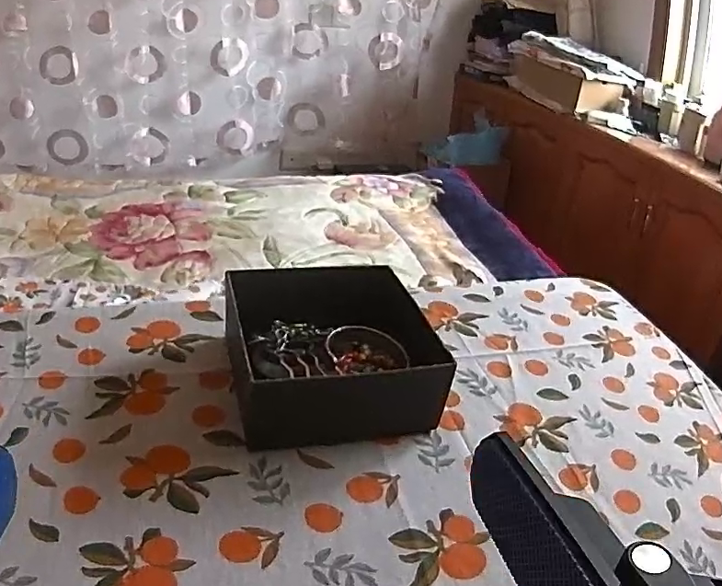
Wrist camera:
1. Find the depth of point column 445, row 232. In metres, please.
The range from the camera to point column 445, row 232 is 1.35 m.
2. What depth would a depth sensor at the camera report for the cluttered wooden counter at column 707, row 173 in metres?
The depth at the cluttered wooden counter at column 707, row 173 is 1.36 m.
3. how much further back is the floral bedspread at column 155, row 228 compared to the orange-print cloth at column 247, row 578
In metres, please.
Relative to the camera, the floral bedspread at column 155, row 228 is deeper than the orange-print cloth at column 247, row 578 by 0.91 m.
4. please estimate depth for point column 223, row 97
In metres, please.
Relative to the camera, point column 223, row 97 sits at a depth of 2.02 m.
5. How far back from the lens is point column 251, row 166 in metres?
In camera coordinates, point column 251, row 166 has a depth of 2.20 m.
